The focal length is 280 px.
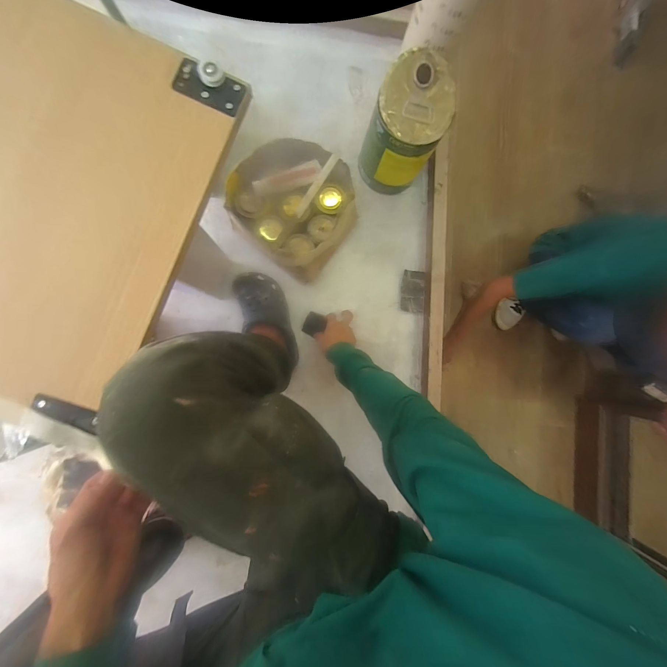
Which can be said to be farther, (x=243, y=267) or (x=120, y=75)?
(x=243, y=267)

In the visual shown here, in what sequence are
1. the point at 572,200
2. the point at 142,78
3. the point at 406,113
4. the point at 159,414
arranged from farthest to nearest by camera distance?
the point at 572,200, the point at 406,113, the point at 142,78, the point at 159,414

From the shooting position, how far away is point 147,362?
9.08 inches

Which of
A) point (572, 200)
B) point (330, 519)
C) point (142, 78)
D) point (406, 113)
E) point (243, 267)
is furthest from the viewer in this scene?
point (572, 200)

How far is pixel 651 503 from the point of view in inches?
47.20

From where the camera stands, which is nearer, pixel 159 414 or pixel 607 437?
pixel 159 414

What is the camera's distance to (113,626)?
27.7 cm

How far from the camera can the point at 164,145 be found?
0.359 meters

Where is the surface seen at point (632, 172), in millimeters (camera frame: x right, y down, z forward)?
(1217, -655, 1144)

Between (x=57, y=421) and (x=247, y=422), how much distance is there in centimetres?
26.0

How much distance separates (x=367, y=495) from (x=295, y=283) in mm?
526

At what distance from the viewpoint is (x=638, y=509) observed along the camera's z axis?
1.243 metres

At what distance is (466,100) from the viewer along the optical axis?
3.784 ft

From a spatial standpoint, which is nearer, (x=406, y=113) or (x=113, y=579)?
(x=113, y=579)

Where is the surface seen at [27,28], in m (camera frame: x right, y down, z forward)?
(-0.384, -0.382, 0.353)

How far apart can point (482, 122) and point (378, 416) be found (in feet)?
4.487

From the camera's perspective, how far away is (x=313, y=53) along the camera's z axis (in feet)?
2.480

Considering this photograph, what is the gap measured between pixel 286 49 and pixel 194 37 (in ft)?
0.763

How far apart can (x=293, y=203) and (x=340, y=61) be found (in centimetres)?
45.9

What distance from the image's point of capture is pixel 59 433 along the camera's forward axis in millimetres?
326

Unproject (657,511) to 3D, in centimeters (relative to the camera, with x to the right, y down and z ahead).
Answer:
(136.8, 74.9, 118.6)

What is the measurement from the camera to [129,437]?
0.213 m

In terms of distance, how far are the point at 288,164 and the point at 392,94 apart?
0.246 metres
